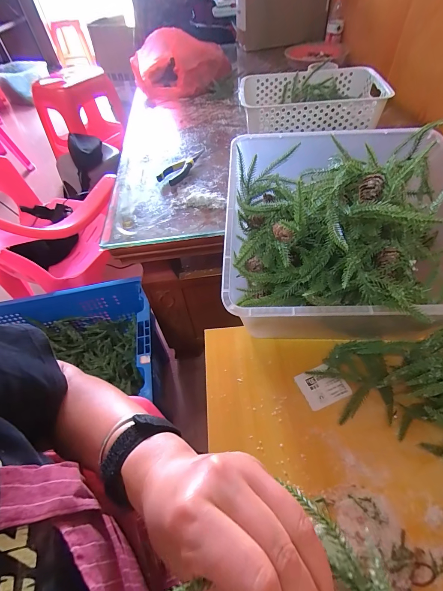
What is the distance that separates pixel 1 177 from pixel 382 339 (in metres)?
1.165

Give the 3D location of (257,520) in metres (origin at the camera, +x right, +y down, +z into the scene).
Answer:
(0.016, 0.101, 0.131)

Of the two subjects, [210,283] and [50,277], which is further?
[50,277]

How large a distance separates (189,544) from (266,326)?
254mm

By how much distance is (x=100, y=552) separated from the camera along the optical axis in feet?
0.638

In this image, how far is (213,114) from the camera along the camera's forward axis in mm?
919

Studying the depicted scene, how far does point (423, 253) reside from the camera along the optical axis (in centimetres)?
32.6

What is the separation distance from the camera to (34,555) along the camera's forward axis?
0.165 m

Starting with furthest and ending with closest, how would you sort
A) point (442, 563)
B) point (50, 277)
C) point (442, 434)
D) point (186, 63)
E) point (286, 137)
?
point (186, 63), point (50, 277), point (286, 137), point (442, 434), point (442, 563)

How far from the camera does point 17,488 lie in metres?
0.172

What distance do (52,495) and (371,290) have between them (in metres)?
0.306

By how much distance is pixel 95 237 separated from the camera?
3.263ft

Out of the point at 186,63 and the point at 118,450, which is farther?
the point at 186,63

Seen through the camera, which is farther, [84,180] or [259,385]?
[84,180]

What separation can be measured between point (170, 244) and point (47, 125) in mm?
1623

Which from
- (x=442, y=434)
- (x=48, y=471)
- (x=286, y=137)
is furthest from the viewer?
(x=286, y=137)

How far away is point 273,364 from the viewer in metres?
0.401

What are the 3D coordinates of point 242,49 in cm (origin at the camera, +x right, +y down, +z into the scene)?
(10.4, -120.3, 141.6)

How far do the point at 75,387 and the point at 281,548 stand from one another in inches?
9.37

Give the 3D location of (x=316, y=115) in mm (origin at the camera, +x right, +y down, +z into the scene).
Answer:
(202, -383, 614)

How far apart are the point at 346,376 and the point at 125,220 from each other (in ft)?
1.591

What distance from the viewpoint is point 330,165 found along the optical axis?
36.8 centimetres

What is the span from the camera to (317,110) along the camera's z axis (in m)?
0.607
